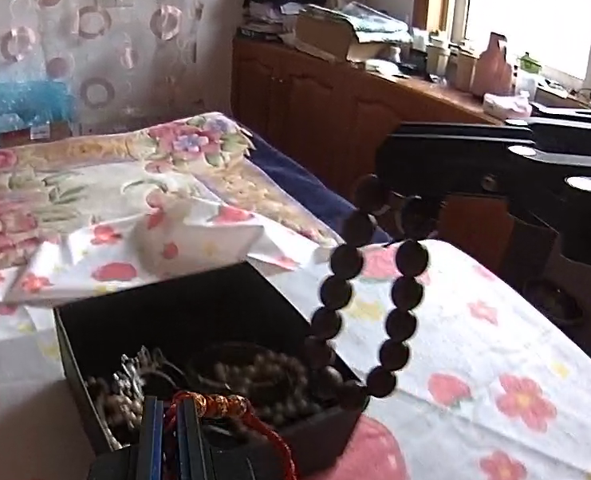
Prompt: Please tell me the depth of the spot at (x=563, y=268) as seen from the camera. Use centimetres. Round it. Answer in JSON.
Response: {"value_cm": 155}

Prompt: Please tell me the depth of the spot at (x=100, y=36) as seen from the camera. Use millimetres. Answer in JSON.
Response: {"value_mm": 1811}

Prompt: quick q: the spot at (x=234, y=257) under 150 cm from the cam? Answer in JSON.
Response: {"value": true}

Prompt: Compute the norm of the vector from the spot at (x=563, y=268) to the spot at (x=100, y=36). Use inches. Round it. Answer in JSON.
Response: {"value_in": 78}

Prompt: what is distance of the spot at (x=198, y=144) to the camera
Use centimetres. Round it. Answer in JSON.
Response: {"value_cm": 137}

